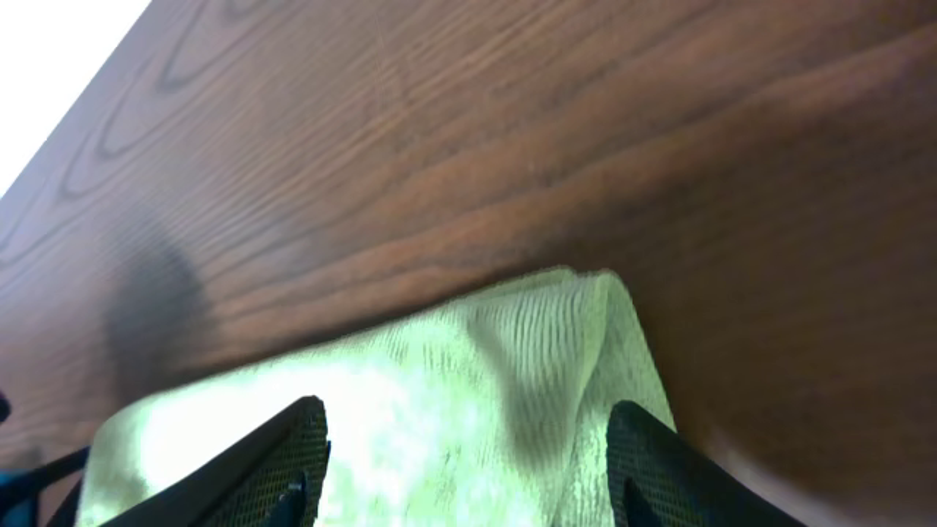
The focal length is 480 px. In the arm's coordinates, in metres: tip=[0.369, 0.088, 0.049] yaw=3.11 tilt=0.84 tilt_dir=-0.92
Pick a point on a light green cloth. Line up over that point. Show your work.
Light green cloth: at (470, 393)
Spot straight below the gripper: (540, 418)
Offset right in the picture ≈ -0.021 m
Offset up in the picture ≈ 0.005 m
Picture right, in the arm's axes = (cos(yaw), sin(yaw)) = (cos(3.11), sin(3.11)) = (-1.000, 0.032)
Picture up, in the arm's axes = (-sin(yaw), cos(yaw)) = (-0.032, -1.000)
Move = offset right · picture right + offset up · picture up = -0.021 · (-1.000, 0.032) + 0.005 · (-0.032, -1.000) = (0.021, -0.006) m
Goal = tip + move = (0.369, 0.088) + (0.021, -0.006) = (0.390, 0.082) m
Length of the move = √(0.021² + (-0.006)²) = 0.022 m
Lined up already (within 0.02 m)? 0.022 ≥ 0.02, so no
